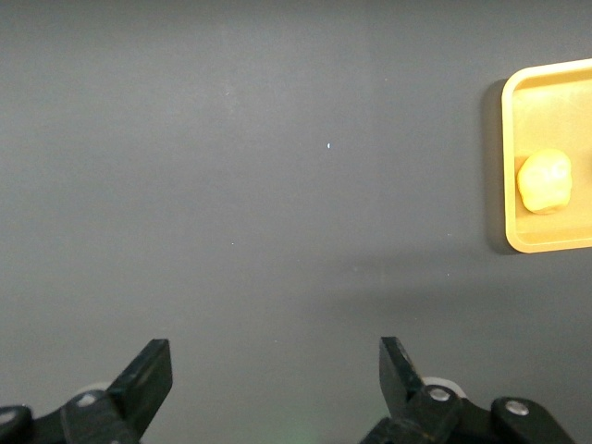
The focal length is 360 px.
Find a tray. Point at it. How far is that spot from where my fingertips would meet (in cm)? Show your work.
Where the fingertips would meet: at (276, 361), depth ~ 16.4 cm
Tray: at (546, 99), depth ~ 51.5 cm
Forward = object depth - fingertip depth = 51.5 - 16.4 = 35.1 cm
Right of the fingertips ~ 36.9 cm
Down from the fingertips ~ -24.6 cm
Distance = sqrt(forward**2 + right**2 + down**2) = sqrt(35.1**2 + 36.9**2 + (-24.6)**2) = 56.6 cm
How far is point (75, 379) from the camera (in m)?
0.645
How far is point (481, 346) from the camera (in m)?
0.588
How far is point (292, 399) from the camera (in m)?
0.626
